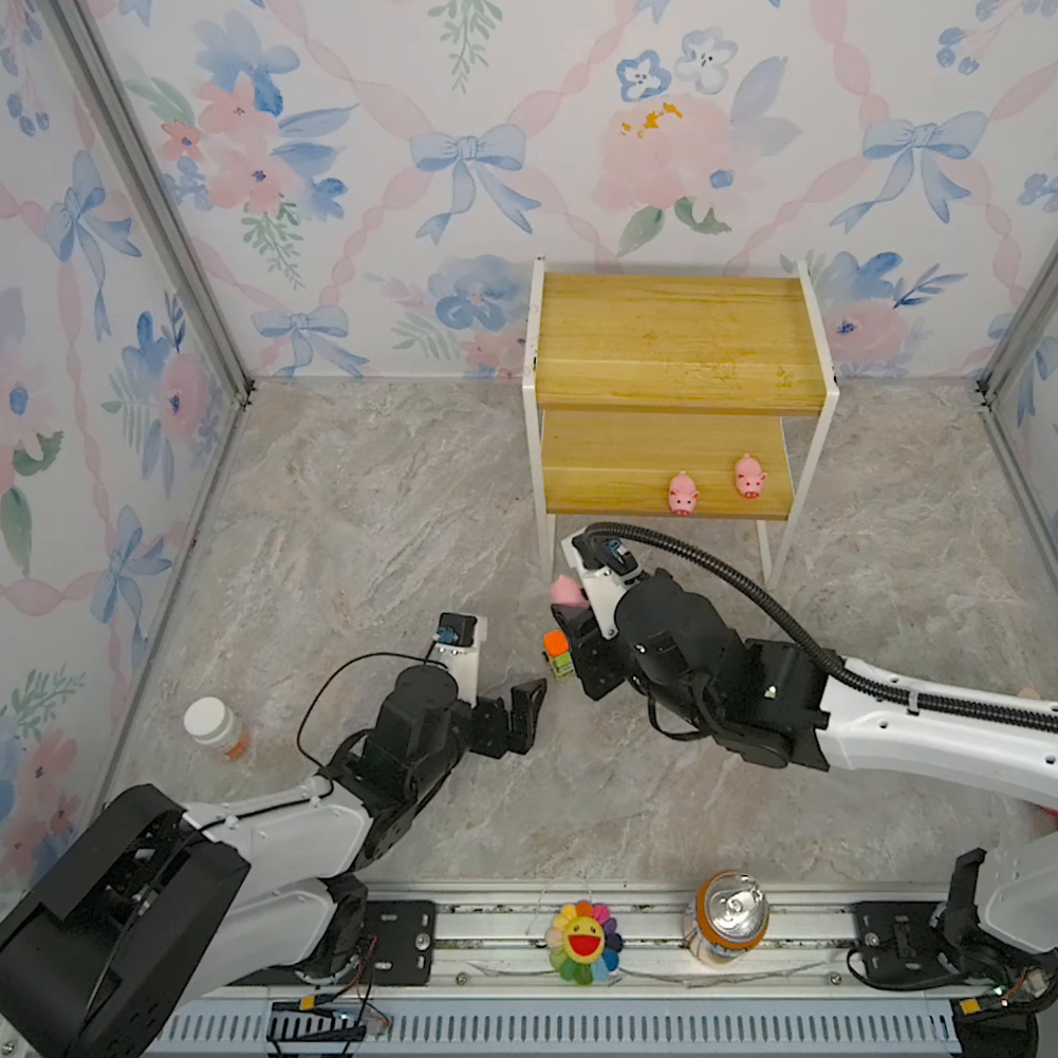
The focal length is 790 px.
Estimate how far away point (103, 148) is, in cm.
91.7
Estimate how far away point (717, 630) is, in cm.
57.0
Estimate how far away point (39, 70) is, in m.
0.804
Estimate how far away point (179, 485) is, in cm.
109.6
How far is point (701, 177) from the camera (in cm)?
100.0
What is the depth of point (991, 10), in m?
0.845
